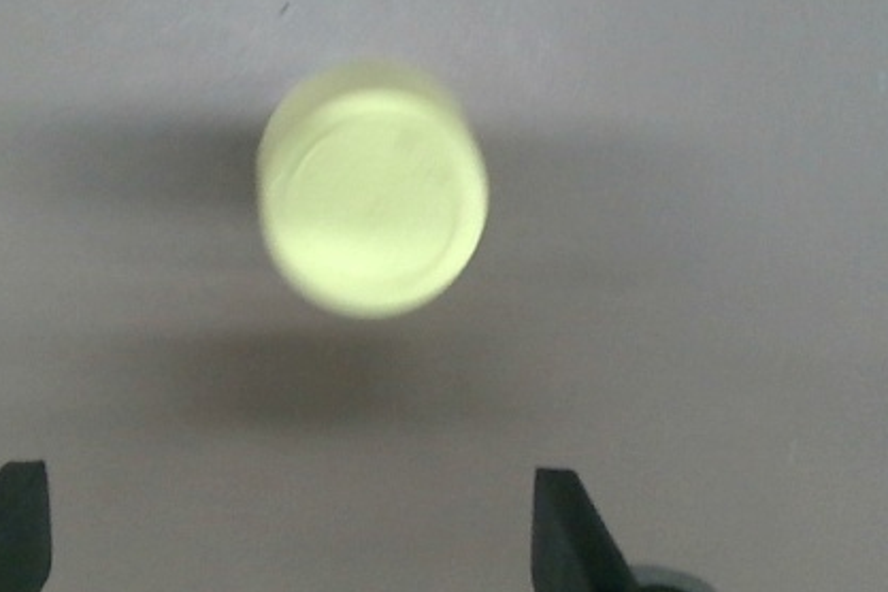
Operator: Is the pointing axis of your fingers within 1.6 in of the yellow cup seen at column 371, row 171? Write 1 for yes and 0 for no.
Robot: 0
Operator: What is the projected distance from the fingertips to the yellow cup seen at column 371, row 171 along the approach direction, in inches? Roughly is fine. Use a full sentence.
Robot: Looking down the gripper's axis, the fingertips are behind the yellow cup seen at column 371, row 171 by 2 in.
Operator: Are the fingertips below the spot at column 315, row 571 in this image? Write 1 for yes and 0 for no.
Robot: 0.
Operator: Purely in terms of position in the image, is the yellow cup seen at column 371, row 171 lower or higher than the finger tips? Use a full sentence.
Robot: The yellow cup seen at column 371, row 171 is higher in the image.
